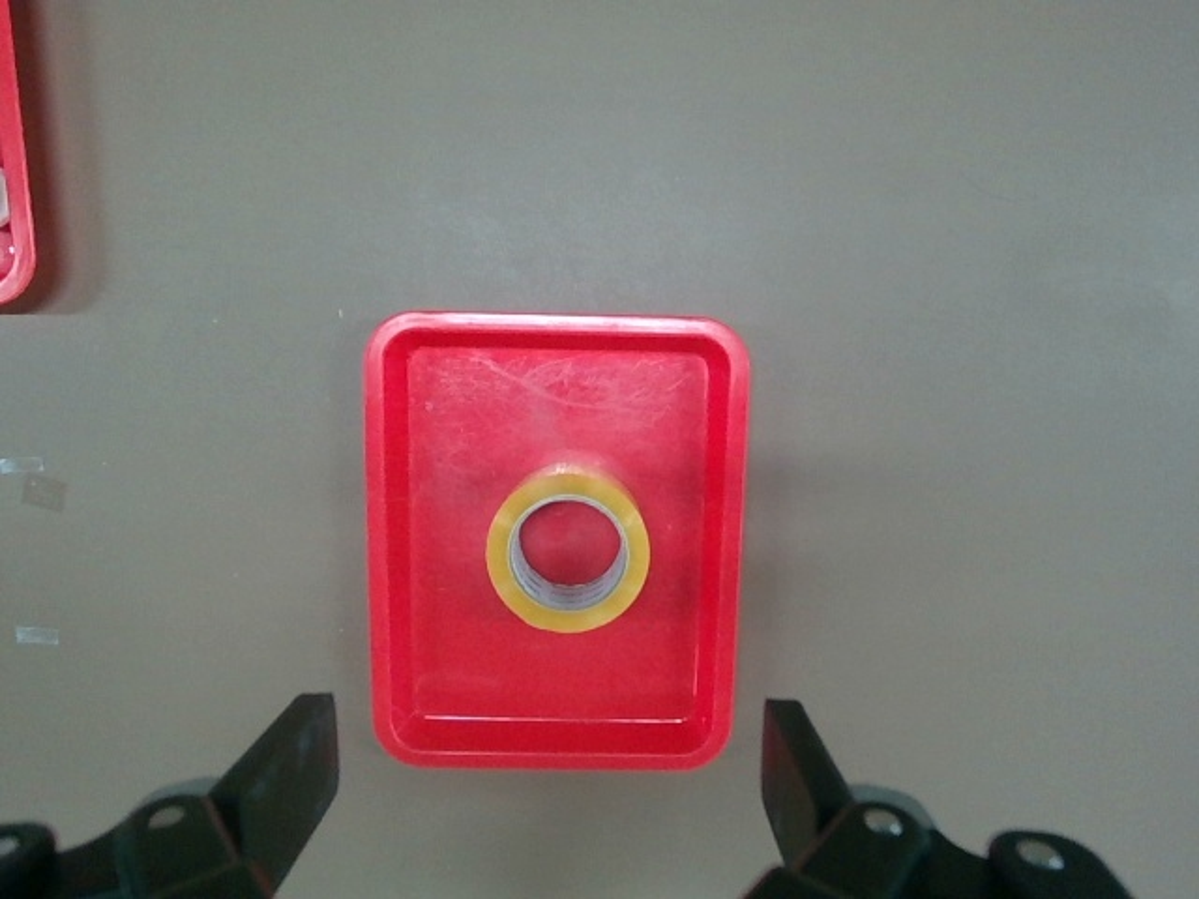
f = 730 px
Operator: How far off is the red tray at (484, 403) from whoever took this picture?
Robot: Seen from the camera, the red tray at (484, 403) lies at a depth of 52.9 cm.
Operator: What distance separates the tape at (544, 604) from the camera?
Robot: From the viewpoint of this photo, the tape at (544, 604) is 50.2 cm away.
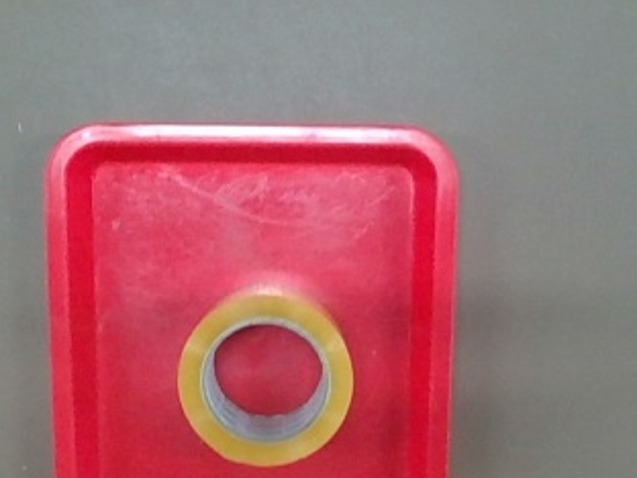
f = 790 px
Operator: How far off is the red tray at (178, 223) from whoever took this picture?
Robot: Seen from the camera, the red tray at (178, 223) lies at a depth of 53.9 cm.
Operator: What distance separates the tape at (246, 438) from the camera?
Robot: From the viewpoint of this photo, the tape at (246, 438) is 51.0 cm away.
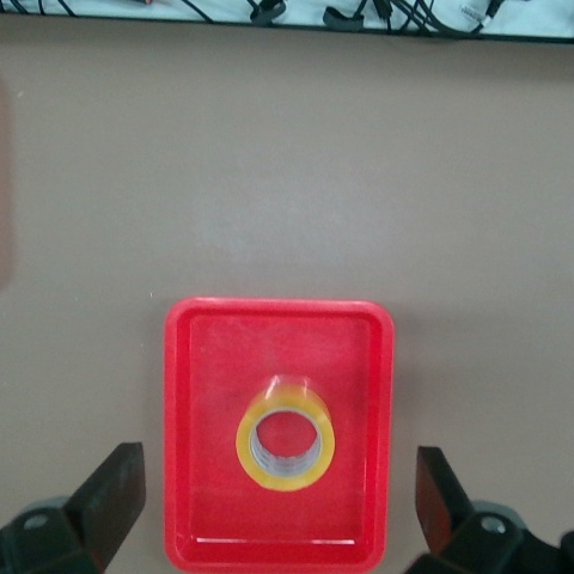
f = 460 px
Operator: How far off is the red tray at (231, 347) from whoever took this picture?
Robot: Seen from the camera, the red tray at (231, 347) lies at a depth of 56.3 cm.
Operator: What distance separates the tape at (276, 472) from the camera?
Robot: From the viewpoint of this photo, the tape at (276, 472) is 53.2 cm away.
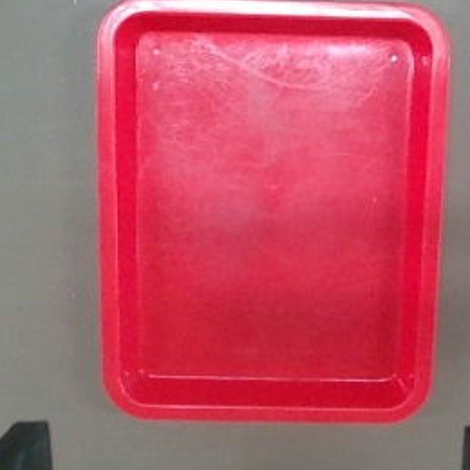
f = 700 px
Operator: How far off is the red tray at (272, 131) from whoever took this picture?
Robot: Seen from the camera, the red tray at (272, 131) lies at a depth of 56.0 cm.
